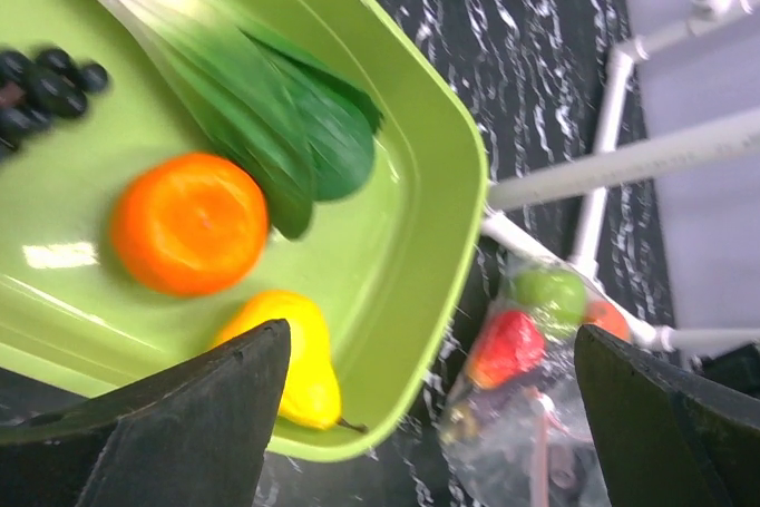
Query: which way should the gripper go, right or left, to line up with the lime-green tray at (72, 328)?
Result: left
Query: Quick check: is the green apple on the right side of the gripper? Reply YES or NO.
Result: YES
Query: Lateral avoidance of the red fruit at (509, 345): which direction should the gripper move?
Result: left
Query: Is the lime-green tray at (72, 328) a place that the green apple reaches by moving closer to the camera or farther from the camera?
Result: closer
